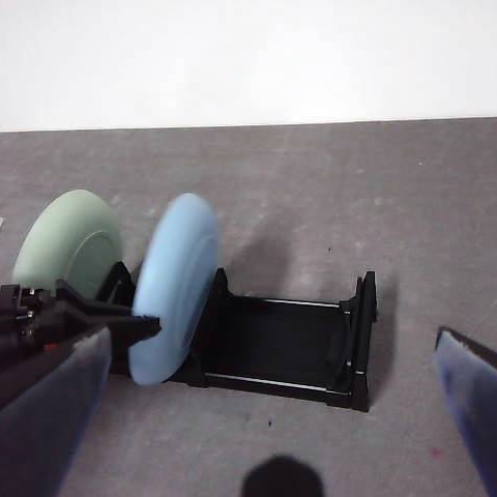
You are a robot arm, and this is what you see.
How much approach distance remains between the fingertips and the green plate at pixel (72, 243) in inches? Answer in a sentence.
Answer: The green plate at pixel (72, 243) is 12.7 inches ahead.
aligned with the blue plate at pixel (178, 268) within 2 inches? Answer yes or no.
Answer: no
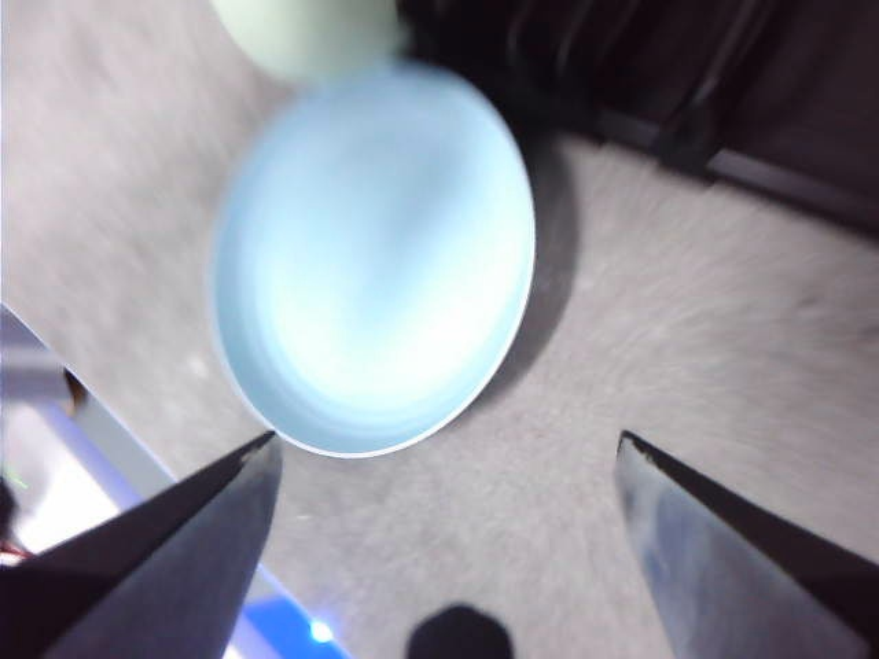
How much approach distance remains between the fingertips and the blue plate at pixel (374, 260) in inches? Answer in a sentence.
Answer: The blue plate at pixel (374, 260) is 8.5 inches ahead.
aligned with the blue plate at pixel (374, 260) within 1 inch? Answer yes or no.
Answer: no
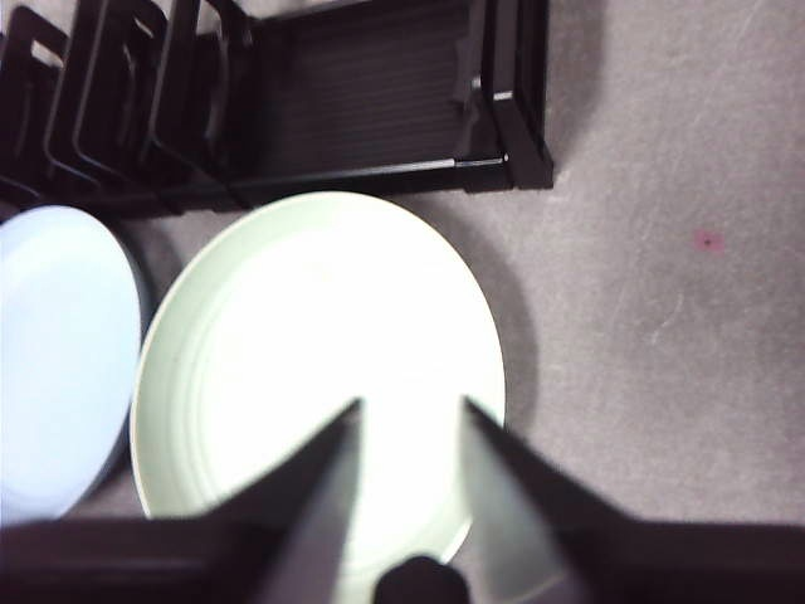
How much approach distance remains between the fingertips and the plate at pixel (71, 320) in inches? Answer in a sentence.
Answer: The plate at pixel (71, 320) is 9.0 inches ahead.
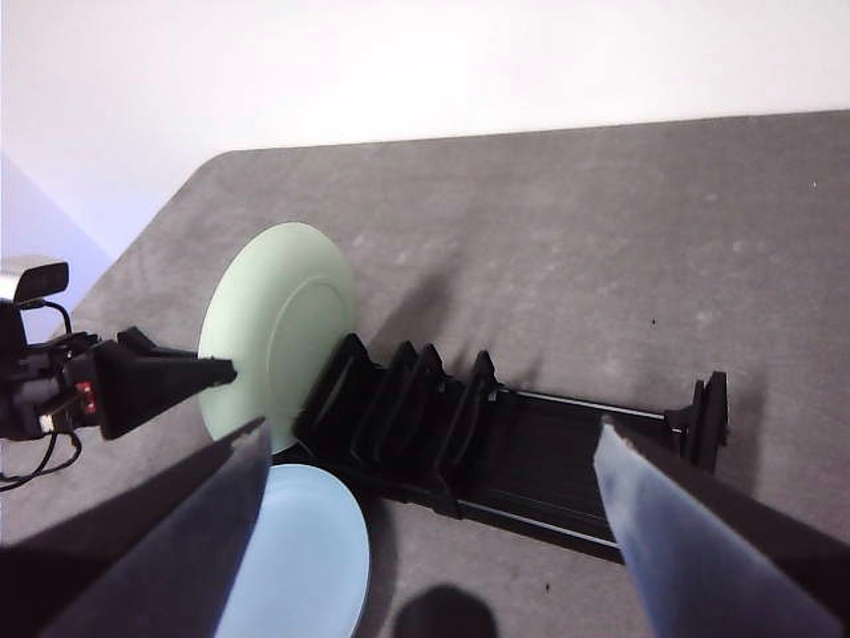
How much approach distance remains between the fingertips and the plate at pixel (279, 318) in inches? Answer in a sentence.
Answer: The plate at pixel (279, 318) is 11.8 inches ahead.
